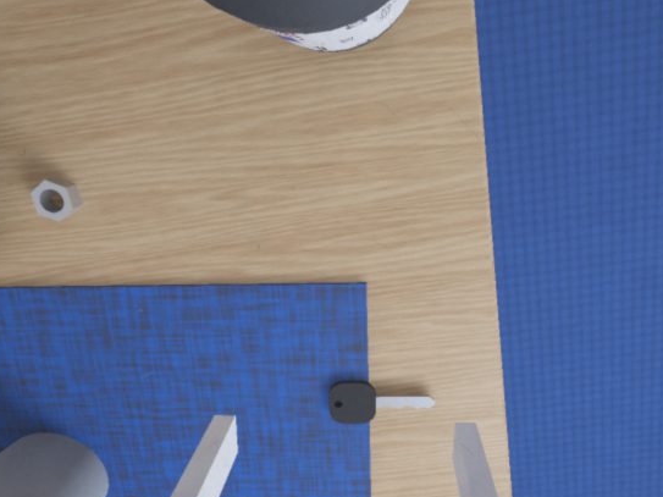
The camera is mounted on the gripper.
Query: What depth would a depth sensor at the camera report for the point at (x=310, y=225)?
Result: around 237 mm
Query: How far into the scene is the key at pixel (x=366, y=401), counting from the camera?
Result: around 257 mm
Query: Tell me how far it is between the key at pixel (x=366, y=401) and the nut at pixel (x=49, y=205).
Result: around 171 mm
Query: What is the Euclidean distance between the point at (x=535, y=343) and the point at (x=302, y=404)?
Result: around 969 mm
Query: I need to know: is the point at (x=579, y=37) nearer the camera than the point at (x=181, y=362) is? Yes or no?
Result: no
